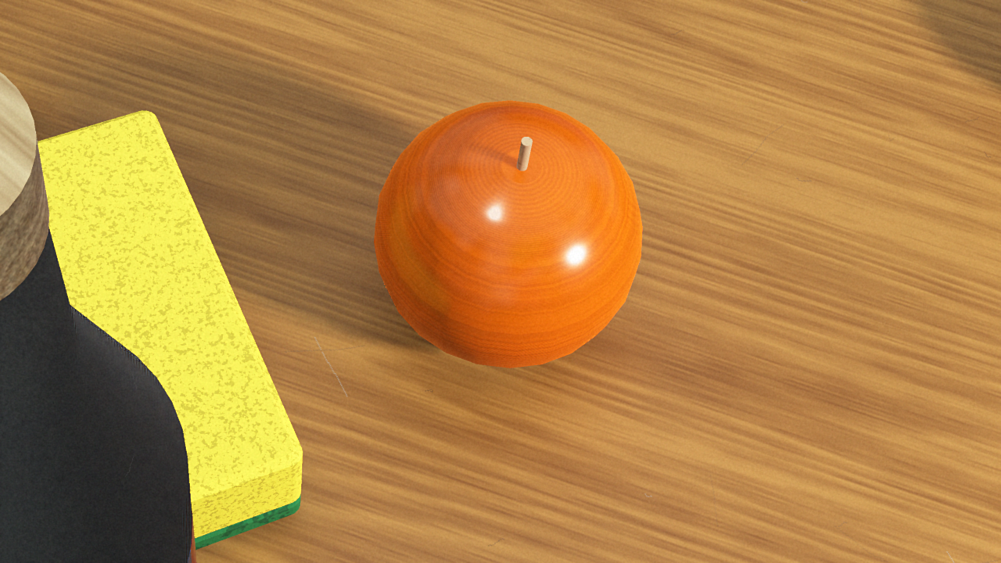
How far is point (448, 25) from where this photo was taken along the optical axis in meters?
0.545

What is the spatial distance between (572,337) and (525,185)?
0.127 feet

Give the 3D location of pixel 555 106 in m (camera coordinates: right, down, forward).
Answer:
(0.015, -0.047, 0.535)

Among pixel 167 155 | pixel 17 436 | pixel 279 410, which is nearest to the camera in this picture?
pixel 17 436

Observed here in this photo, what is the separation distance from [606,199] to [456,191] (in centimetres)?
3.5

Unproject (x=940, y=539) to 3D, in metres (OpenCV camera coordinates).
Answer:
(0.106, 0.062, 0.482)

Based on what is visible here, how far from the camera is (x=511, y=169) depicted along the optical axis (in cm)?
45.2

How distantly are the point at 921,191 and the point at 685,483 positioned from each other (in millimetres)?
112

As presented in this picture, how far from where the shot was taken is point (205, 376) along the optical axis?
0.450 m

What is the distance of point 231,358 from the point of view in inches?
17.82

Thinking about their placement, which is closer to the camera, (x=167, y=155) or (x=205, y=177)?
(x=167, y=155)

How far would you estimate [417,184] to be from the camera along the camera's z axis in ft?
1.499

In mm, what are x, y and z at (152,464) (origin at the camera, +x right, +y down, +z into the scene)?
(-54, 28, 307)

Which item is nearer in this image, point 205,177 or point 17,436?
point 17,436

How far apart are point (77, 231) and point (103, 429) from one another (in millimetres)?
181

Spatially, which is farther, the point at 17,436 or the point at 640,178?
the point at 640,178

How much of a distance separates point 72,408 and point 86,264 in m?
0.182

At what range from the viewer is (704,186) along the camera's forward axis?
527 millimetres

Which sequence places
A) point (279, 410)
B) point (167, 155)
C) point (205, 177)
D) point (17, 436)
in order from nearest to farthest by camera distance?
point (17, 436), point (279, 410), point (167, 155), point (205, 177)

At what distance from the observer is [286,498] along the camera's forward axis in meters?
0.457

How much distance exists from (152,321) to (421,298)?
2.43 inches

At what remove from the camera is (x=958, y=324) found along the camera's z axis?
0.513 meters

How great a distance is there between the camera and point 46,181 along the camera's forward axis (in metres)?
0.471
